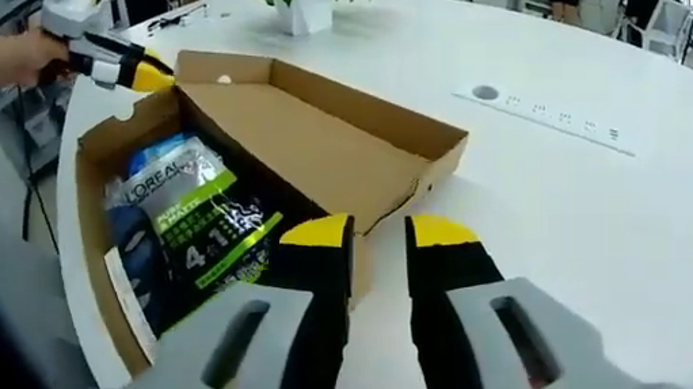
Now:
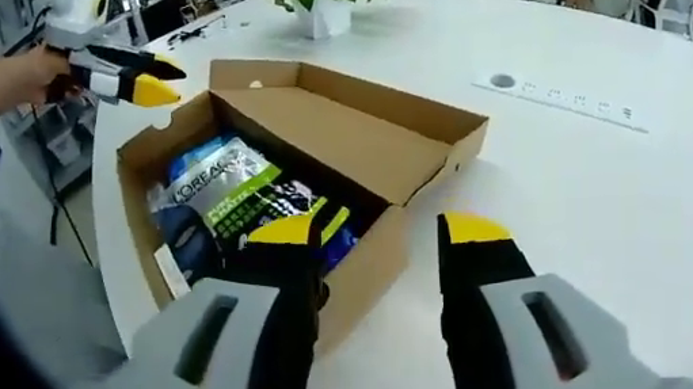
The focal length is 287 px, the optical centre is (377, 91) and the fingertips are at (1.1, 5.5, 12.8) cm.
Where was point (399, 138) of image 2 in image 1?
[369, 148]
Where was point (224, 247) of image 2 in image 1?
[171, 257]
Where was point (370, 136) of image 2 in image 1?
[338, 144]
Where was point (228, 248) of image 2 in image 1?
[175, 259]
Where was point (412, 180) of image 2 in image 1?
[379, 203]
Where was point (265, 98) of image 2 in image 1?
[229, 95]
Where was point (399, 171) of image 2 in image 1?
[365, 185]
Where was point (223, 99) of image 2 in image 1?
[185, 93]
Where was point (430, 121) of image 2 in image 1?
[404, 131]
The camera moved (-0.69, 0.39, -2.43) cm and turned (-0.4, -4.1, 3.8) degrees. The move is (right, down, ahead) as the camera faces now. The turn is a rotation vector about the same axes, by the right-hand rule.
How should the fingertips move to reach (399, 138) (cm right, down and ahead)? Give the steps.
Match in image 1: (369, 148)
Lens distortion: small
Corrected for the turn = (369, 148) rotated by (0.4, 4.1, -3.8) degrees = (393, 146)
Shift in y = 146 - 138 = 8 px, too small to triangulate
Estimated depth ≈ 29.2 cm
Right of the camera = (x - centre x) * depth / focal length = (399 - 377) * 29.2 / 287 = 2.2 cm
Down from the camera = (y - centre y) * depth / focal length = (138 - 91) * 29.2 / 287 = 4.8 cm
From the fingertips = (right, down, depth) - fingertips = (2.2, 4.8, 29.2) - (1.1, 5.5, 12.8) = (1.1, -0.7, 16.4) cm
If I closed now, would that point be between the fingertips? no
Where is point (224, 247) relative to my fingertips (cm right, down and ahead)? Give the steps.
Match in image 1: (171, 257)
Lens distortion: too large to triangulate
Estimated depth ≈ 15.1 cm
Right of the camera ≈ -10.2 cm
Down from the camera ≈ 10.4 cm
From the fingertips = (right, down, depth) - fingertips = (-10.2, 10.4, 15.1) - (1.1, 5.5, 12.8) = (-11.3, 4.9, 2.3) cm
If I closed now, would that point be between the fingertips? no
